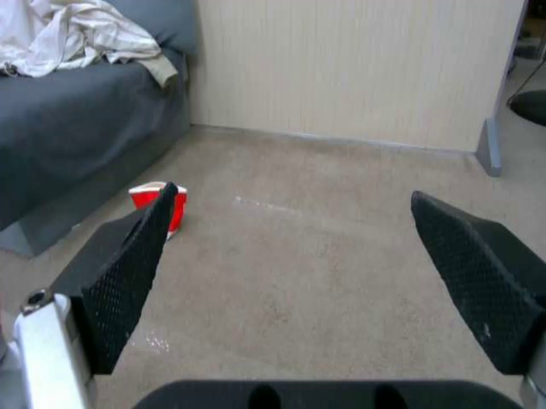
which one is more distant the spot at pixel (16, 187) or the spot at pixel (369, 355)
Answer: spot at pixel (16, 187)
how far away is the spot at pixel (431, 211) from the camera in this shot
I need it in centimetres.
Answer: 11.1
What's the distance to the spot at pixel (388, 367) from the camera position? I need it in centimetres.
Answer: 47.9
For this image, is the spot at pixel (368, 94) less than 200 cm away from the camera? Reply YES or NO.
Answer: YES
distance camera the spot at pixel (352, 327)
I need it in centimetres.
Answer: 53.8
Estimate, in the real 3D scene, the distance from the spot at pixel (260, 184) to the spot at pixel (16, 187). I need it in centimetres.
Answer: 60.7
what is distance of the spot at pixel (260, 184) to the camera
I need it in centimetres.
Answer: 91.7
